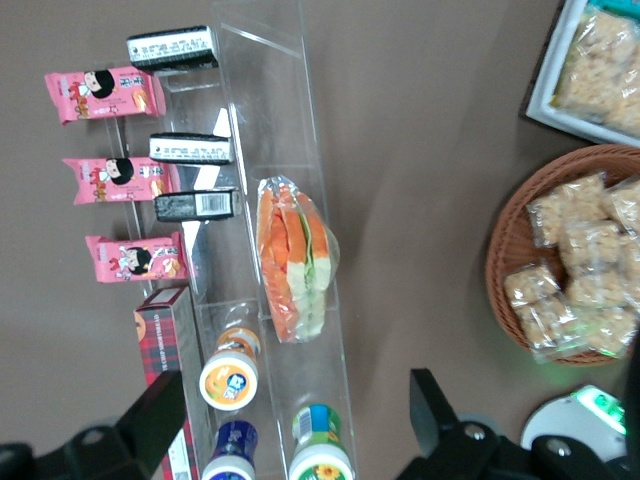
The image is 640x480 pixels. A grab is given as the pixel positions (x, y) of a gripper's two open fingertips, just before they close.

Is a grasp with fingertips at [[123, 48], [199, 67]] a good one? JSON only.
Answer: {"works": false, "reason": "finger_hits_object"}

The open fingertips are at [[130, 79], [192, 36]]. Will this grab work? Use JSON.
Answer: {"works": false, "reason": "finger_hits_object"}

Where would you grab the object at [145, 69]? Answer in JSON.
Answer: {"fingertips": [[184, 26], [184, 86]]}

